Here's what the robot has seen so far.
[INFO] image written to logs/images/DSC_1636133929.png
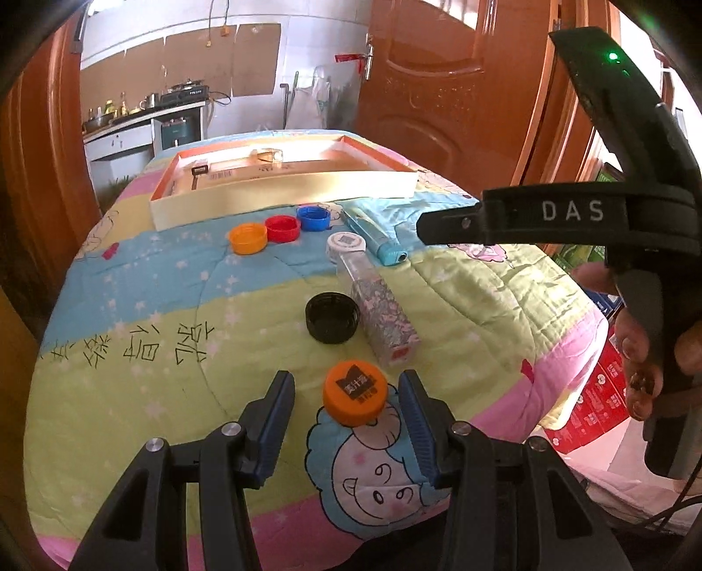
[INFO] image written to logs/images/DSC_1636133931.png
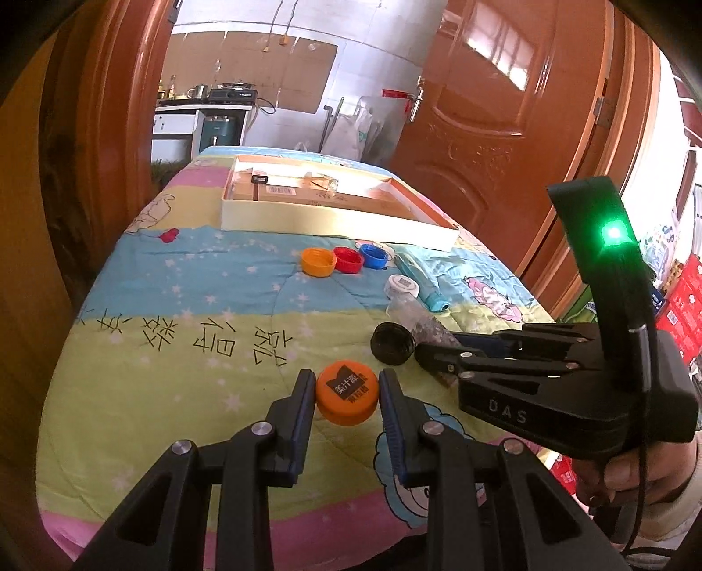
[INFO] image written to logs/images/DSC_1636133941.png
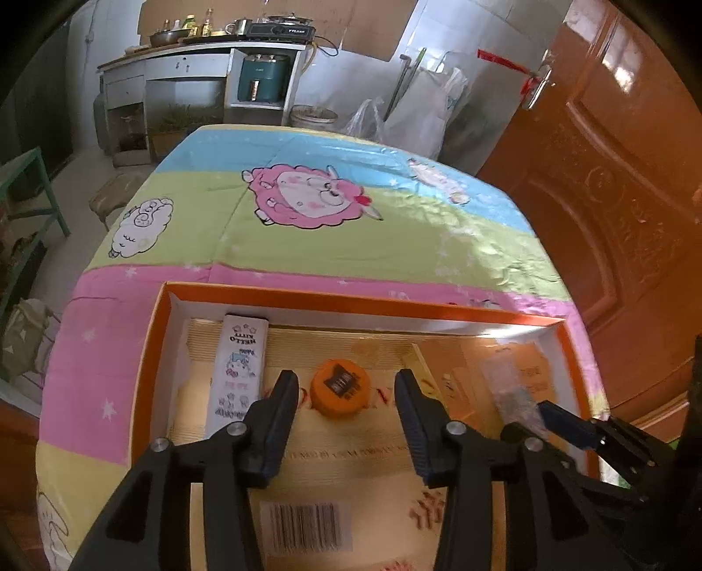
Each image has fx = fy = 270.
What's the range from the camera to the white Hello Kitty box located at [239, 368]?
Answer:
The range from the camera to the white Hello Kitty box located at [239, 368] is 11.8 centimetres.
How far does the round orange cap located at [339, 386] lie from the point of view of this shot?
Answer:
As far as I can tell, the round orange cap located at [339, 386] is 12.9 centimetres from the camera.
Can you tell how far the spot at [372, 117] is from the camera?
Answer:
In camera coordinates, the spot at [372, 117] has a depth of 87.7 centimetres.
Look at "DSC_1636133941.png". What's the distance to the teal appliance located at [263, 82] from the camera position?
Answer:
Relative to the camera, the teal appliance located at [263, 82] sits at a depth of 96.8 centimetres.
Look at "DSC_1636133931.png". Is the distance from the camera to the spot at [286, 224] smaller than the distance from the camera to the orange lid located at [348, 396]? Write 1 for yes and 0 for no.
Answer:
0
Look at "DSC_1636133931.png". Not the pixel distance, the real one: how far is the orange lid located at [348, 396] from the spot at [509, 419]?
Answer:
A straight line from the orange lid located at [348, 396] to the spot at [509, 419] would be 7.1 centimetres long.
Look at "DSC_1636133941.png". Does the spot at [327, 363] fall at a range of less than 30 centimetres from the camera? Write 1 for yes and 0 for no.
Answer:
1
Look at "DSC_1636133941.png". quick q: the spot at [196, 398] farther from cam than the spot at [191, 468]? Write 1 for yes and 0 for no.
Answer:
1
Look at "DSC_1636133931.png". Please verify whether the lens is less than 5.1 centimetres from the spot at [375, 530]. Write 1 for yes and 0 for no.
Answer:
0
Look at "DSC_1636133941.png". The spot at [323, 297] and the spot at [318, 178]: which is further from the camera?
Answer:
Between the spot at [318, 178] and the spot at [323, 297], the one that lies farther from the camera is the spot at [318, 178].
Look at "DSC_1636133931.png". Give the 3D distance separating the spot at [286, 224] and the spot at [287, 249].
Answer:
The vector from the spot at [286, 224] to the spot at [287, 249] has a length of 3.5 centimetres.
